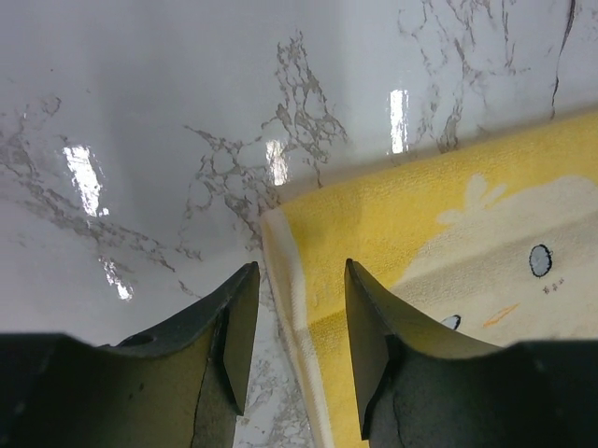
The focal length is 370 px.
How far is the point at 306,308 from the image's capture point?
0.176 metres

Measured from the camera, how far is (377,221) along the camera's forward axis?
171 millimetres

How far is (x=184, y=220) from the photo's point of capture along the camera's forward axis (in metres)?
0.149

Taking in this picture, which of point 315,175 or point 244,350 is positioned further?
point 315,175

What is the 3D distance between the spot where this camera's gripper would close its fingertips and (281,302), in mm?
35

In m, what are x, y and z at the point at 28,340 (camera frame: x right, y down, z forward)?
(-0.026, 0.011, 0.034)

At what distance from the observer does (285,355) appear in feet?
0.637

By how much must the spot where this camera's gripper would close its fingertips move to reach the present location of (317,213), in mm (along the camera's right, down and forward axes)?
(7, -24, 7)

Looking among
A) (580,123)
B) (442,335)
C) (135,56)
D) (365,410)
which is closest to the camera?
(442,335)

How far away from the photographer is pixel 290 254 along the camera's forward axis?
156 millimetres

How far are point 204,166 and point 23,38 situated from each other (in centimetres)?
6.6

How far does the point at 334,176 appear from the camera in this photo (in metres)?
0.168

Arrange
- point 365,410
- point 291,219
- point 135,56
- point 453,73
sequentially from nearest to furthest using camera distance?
1. point 365,410
2. point 135,56
3. point 291,219
4. point 453,73

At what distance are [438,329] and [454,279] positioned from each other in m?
0.136

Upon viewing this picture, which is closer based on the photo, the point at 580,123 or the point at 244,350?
the point at 244,350

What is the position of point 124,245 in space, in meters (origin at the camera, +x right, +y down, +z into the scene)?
(-0.071, 0.008, 0.143)

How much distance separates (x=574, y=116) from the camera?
212 mm

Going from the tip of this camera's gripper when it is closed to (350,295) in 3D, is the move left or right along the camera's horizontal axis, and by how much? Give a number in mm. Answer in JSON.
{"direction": "right", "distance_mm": 19}

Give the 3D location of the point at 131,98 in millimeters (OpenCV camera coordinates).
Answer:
(-61, -45, 127)

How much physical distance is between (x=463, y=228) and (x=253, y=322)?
12.8cm

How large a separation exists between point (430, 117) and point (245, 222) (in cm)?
10.2

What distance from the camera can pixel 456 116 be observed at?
18.2cm

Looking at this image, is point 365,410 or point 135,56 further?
point 135,56

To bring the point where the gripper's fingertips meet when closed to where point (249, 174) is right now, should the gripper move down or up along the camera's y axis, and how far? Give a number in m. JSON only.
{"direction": "up", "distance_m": 0.040}

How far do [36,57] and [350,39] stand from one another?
0.111m

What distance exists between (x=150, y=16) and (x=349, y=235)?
11.4 cm

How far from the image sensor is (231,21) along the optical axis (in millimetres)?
130
